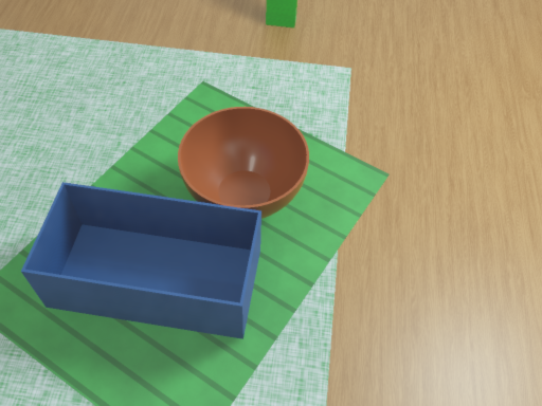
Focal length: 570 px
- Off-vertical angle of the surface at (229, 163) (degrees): 49°
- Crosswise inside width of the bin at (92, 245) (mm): 120 mm
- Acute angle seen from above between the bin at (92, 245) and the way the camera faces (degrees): 84°
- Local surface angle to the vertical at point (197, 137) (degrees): 11°
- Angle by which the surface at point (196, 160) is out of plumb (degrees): 29°
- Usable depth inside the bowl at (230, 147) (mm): 83 mm
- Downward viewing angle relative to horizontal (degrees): 55°
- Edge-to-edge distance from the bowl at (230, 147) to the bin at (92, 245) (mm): 5 mm
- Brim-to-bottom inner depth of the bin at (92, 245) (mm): 91 mm
